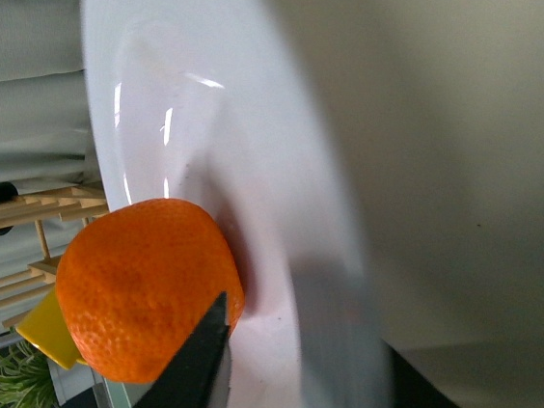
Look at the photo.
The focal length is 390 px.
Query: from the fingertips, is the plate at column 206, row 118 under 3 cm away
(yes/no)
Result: No.
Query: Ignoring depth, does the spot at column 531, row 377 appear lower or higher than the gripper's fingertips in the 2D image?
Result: Lower.
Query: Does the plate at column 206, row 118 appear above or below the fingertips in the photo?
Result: Above.
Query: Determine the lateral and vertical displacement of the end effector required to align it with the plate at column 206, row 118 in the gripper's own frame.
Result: Left by 1.9 cm and up by 2.9 cm.
